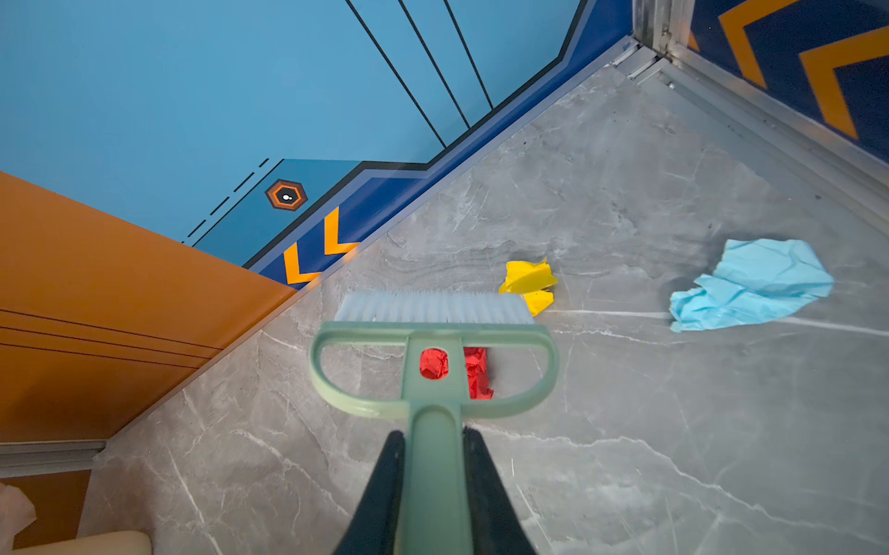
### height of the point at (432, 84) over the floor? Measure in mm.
90 mm.

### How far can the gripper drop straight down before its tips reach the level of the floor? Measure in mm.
203 mm.

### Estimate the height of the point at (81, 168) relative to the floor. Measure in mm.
258 mm.

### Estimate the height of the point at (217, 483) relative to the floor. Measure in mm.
0 mm.

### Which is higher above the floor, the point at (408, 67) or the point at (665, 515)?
The point at (408, 67).

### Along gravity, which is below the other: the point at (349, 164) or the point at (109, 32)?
The point at (349, 164).

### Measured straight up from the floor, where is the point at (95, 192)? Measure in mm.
240 mm.

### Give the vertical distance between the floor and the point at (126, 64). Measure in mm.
273 mm.

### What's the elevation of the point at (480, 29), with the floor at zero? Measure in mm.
101 mm.

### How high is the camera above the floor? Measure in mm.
296 mm.

